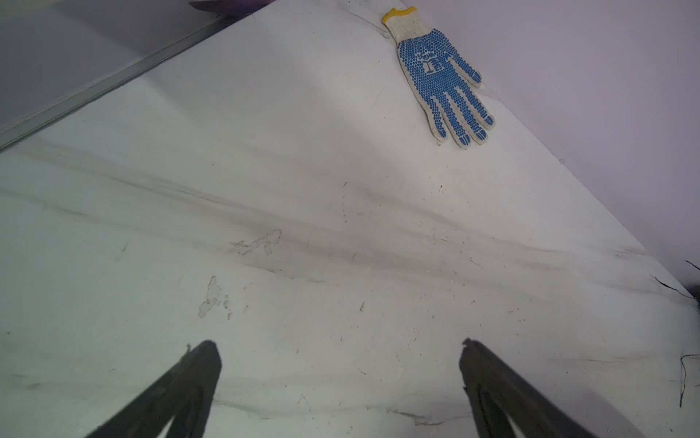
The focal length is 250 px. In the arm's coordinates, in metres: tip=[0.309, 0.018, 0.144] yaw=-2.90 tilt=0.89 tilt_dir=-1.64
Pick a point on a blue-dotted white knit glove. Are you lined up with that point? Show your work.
Blue-dotted white knit glove: pixel (438, 73)
Going straight down, the gripper lands at: (290, 334)
Gap right in the image ≈ 0.190 m
Gap up in the image ≈ 0.329 m
Image right, in the arm's axes = (cos(yaw), sin(yaw)) = (cos(-2.90), sin(-2.90)) = (-0.971, -0.239)
Image up, in the arm's axes = (-sin(yaw), cos(yaw)) = (0.239, -0.971)
Move = gap right × image right + gap up × image up = 0.190 × (-0.971, -0.239) + 0.329 × (0.239, -0.971) = (-0.106, -0.365) m
Goal = tip + move = (0.309, 0.018) + (-0.106, -0.365) = (0.203, -0.347) m
Distance to move = √((-0.106)² + (-0.365)²) = 0.380 m
Lined up (within 0.02 m)? 0.380 ≥ 0.02, so no
